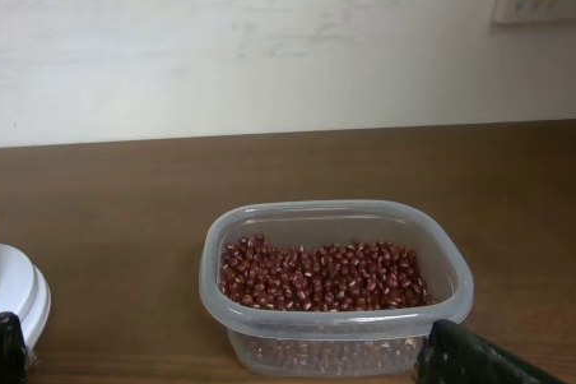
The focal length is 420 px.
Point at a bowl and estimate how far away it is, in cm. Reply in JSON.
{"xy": [357, 343], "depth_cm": 23.4}
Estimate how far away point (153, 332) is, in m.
0.312
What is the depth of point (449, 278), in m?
0.249
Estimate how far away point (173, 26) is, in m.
0.557
